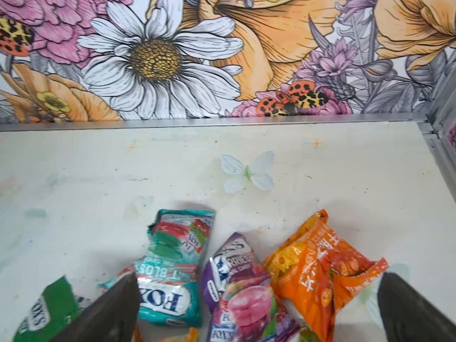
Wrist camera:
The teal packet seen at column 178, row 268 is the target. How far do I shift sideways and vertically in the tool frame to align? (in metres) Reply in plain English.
To center the teal packet seen at column 178, row 268 on the tool axis, the gripper moves 0.097 m to the left and 0.172 m down.
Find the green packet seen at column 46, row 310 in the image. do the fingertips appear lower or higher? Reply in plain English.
The fingertips are higher in the image.
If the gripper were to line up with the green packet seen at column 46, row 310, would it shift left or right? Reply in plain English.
Relative to the gripper, the green packet seen at column 46, row 310 is on the left.
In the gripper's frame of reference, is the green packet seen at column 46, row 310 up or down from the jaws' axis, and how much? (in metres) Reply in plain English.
The up/down offset of the green packet seen at column 46, row 310 from the tool axis, in gripper coordinates, is 0.174 m down.
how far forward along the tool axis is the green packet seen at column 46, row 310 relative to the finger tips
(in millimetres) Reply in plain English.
Measured along the approach axis, the fingertips are short of the green packet seen at column 46, row 310 by 101 mm.
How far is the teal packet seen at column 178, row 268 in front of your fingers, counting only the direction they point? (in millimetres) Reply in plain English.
In the pointing direction, the distance still to close between the jaws and the teal packet seen at column 178, row 268 is 146 mm.
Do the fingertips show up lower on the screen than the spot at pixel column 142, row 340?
No.
